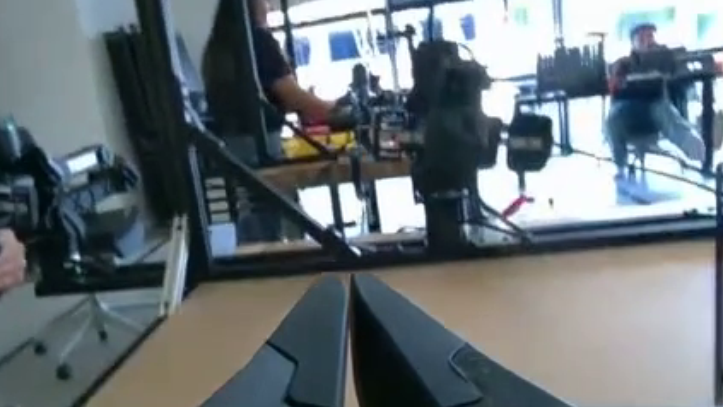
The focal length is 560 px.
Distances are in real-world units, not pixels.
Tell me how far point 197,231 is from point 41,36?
2542 millimetres

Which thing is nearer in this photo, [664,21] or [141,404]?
[141,404]

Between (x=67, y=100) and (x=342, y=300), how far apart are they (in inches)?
123.20

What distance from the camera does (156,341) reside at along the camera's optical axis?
59.2cm

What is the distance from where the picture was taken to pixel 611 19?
11.542 ft

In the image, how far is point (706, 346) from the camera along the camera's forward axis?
47.8 cm

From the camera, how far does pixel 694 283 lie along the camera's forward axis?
1.942 feet

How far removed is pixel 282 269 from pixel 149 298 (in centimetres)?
18.3

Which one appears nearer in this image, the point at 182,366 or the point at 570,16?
the point at 182,366

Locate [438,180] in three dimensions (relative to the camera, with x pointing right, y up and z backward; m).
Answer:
(0.096, 0.029, -0.729)

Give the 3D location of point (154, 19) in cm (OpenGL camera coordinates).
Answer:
(-27.7, 24.5, -72.5)

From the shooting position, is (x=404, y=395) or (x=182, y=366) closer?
(x=404, y=395)

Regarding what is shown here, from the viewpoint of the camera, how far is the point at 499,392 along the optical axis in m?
0.065

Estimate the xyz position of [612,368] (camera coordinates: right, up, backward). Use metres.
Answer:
(0.199, -0.132, -0.460)

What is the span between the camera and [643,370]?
0.454 meters

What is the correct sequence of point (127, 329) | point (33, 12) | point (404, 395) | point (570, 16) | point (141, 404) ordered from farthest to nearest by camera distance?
point (570, 16)
point (33, 12)
point (127, 329)
point (141, 404)
point (404, 395)

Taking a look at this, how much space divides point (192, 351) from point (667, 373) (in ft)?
1.395

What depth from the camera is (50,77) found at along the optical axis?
2736mm

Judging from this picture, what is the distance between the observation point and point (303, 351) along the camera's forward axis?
72 mm

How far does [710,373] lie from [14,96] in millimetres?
3131

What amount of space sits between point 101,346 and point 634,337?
0.534 m

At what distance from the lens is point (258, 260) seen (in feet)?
2.575

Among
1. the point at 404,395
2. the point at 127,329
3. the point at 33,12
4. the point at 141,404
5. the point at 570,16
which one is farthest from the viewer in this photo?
the point at 570,16
